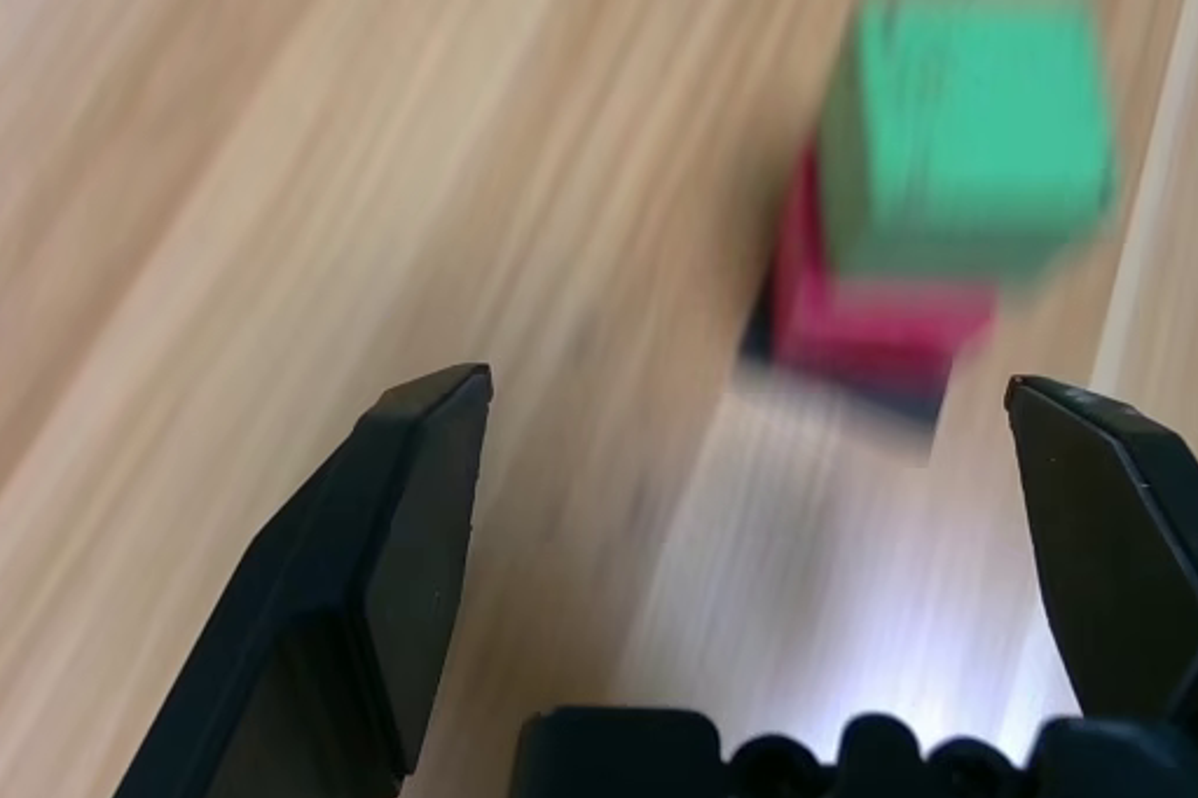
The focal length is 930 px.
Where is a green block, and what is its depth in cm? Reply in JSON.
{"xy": [967, 162], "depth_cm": 14.4}
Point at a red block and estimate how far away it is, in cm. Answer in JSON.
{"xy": [894, 333], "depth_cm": 19.1}
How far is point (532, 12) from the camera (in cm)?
23.3
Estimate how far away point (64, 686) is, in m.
0.177
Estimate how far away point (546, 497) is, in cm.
19.3
